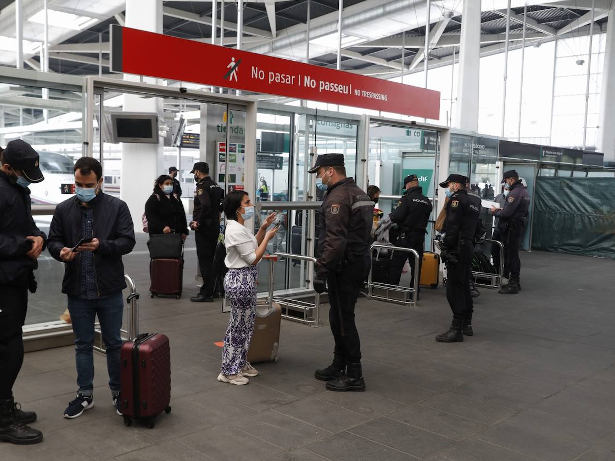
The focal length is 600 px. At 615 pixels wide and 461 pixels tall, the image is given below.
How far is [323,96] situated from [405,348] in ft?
11.2

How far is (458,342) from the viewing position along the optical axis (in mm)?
6284

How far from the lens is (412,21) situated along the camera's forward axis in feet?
64.8

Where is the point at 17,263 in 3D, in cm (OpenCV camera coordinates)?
(-167, 19, 348)

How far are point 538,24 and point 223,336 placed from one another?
77.1 feet

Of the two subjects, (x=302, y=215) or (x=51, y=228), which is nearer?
(x=51, y=228)

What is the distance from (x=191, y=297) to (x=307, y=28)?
11.9 m

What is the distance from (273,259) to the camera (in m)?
5.93

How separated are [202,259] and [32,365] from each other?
322 centimetres

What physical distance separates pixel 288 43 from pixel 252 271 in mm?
20088

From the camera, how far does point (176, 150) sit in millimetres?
33345

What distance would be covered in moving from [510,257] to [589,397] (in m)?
5.08

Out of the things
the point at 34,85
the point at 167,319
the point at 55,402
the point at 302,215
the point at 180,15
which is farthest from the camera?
the point at 180,15

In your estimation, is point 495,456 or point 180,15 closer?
point 495,456

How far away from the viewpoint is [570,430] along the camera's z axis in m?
4.00

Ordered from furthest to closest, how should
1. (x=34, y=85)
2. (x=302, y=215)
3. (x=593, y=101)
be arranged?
(x=593, y=101), (x=302, y=215), (x=34, y=85)

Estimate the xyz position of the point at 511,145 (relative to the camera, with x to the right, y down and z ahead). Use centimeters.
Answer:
(504, -210, 1483)

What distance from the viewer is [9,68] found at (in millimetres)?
5367

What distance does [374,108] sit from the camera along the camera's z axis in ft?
27.8

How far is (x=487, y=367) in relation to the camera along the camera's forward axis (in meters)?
5.42

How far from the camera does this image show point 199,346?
5.81 meters

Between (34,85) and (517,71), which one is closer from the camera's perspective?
(34,85)

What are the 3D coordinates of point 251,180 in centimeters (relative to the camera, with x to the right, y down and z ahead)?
(-69, -61, 739)
